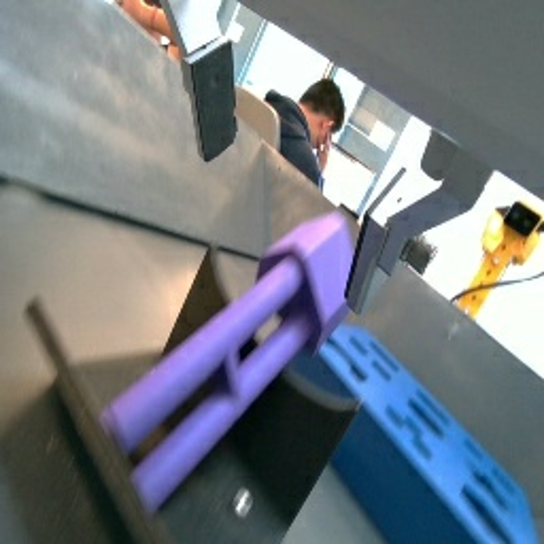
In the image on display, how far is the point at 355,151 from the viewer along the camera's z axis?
9.474 feet

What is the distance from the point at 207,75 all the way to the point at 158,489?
13.1 centimetres

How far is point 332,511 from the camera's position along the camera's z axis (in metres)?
0.232

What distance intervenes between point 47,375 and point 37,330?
43 mm

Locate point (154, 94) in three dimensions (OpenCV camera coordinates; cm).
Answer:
(-14.8, -17.7, 43.8)

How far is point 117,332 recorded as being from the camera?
9.01 inches

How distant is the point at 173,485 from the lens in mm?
140

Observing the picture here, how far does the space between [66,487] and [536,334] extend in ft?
8.100

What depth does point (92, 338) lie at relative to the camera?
0.685ft

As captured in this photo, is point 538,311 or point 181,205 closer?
point 181,205

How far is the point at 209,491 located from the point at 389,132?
297.5cm

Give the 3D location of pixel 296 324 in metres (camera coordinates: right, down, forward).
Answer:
(0.017, 0.022, 0.190)

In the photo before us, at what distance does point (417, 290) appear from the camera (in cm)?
56.8

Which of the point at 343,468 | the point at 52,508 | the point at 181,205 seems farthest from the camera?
the point at 181,205

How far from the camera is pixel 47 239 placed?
25.5 cm

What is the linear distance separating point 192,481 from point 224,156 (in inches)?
18.26

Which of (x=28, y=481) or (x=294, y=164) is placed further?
(x=294, y=164)

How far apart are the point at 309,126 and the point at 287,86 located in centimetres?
201.3

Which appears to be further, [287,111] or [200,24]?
[287,111]

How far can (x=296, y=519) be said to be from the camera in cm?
20.5

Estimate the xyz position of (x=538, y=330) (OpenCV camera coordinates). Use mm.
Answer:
(1607, 259, 1936)

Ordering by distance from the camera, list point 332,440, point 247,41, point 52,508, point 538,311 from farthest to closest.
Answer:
point 247,41, point 538,311, point 332,440, point 52,508

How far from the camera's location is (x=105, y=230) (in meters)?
0.327
